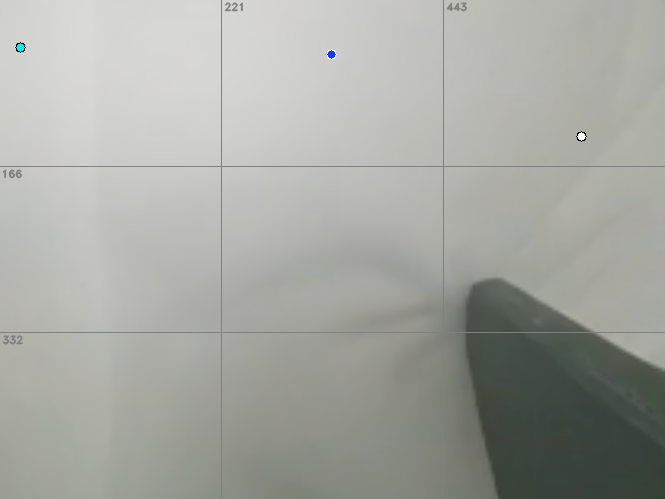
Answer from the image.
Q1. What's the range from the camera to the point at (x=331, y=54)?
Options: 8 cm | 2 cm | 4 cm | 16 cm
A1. 16 cm

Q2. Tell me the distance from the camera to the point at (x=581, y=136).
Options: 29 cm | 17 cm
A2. 17 cm

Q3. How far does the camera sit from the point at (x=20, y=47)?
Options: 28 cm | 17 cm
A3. 17 cm

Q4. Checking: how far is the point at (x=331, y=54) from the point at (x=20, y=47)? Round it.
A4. 6 cm

